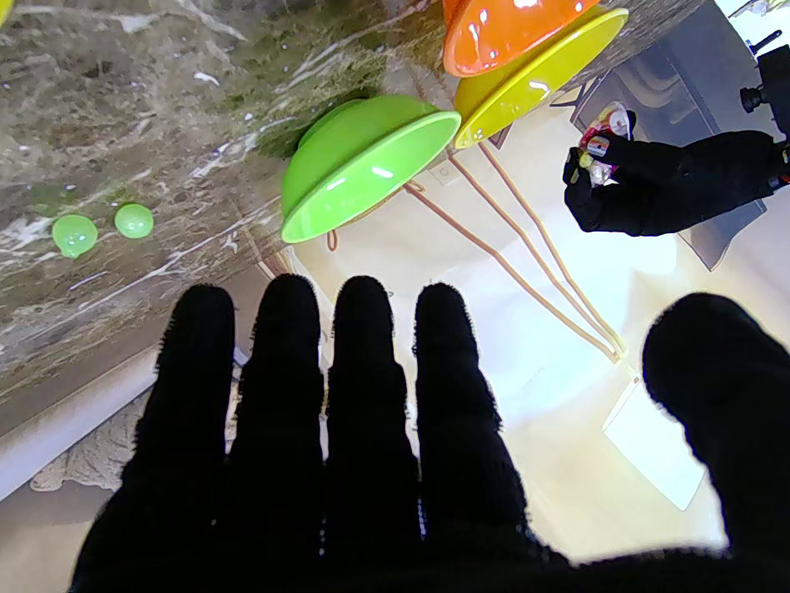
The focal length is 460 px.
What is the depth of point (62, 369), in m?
0.494
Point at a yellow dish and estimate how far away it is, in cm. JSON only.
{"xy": [485, 90], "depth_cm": 31.8}
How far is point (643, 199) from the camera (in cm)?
34.6
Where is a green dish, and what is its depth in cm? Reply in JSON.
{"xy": [370, 144], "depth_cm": 25.8}
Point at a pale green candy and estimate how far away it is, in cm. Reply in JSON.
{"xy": [75, 234], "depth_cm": 22.5}
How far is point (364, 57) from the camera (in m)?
0.260
